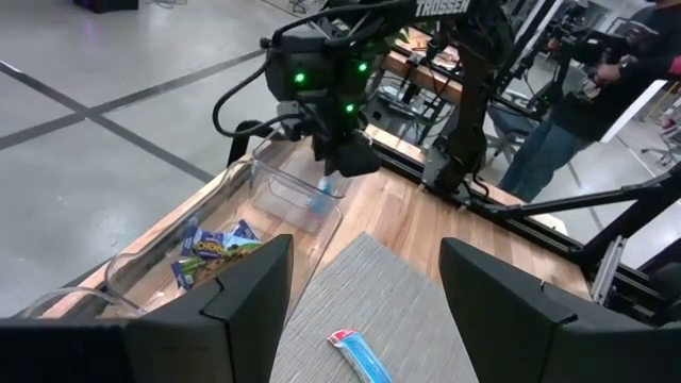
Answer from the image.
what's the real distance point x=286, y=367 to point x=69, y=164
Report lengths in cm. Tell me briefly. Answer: 175.5 centimeters
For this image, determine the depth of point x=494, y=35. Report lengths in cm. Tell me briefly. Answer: About 49.9 centimeters.
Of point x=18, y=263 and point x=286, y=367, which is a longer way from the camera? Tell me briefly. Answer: Probably point x=18, y=263.
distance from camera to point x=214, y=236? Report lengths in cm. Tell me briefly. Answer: It's roughly 45.2 centimeters from the lens.
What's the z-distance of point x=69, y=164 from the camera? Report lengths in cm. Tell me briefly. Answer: About 161.2 centimeters.
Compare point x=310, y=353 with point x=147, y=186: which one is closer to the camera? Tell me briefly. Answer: Point x=310, y=353, by the look of it.
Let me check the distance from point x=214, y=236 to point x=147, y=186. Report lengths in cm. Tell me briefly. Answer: About 146.4 centimeters apart.
